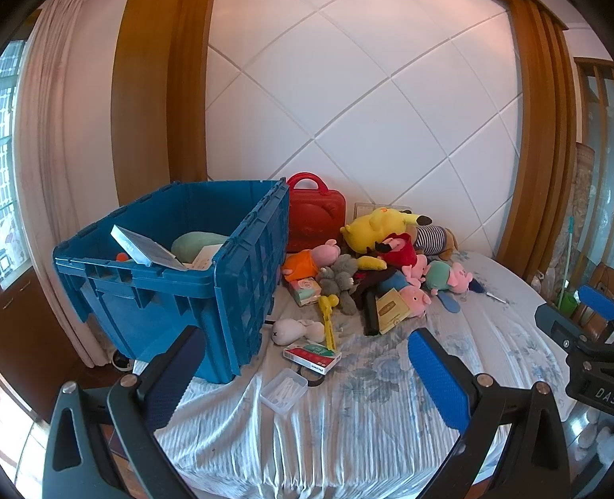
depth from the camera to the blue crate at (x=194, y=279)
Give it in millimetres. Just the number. 264
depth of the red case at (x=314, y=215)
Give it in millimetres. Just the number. 858
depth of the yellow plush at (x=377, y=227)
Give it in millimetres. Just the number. 751
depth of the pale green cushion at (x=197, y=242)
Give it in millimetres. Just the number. 579
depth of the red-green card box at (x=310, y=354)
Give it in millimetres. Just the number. 476
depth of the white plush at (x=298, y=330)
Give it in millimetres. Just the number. 536
